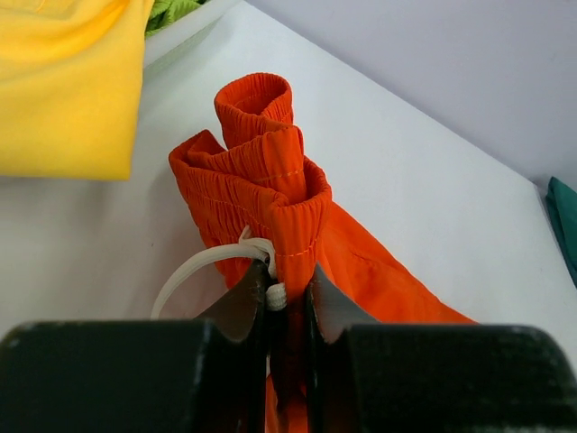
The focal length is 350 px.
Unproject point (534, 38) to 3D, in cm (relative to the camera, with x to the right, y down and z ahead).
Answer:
(34.8, -25.2, 49.5)

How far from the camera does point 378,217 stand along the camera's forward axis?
0.404 metres

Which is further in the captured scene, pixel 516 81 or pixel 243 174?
pixel 516 81

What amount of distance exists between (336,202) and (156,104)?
0.204m

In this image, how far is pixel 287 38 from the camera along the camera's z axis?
49.8cm

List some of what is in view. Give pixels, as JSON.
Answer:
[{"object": "white drawstring", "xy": [191, 263]}]

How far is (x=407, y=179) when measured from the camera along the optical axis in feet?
1.551

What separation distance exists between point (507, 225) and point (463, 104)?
0.705 feet

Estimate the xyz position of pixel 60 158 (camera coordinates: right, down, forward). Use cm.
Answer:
(-9.4, -2.3, 14.3)

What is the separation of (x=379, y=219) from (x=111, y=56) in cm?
31.5

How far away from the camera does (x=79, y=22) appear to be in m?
0.161

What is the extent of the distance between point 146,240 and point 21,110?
5.30 inches

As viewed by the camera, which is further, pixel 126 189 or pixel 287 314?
pixel 126 189

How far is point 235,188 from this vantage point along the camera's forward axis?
14.3 centimetres

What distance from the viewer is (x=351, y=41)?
53.4 centimetres

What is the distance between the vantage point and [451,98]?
1.923 feet

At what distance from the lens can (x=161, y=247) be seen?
0.849ft

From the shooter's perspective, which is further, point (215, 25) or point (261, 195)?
point (215, 25)
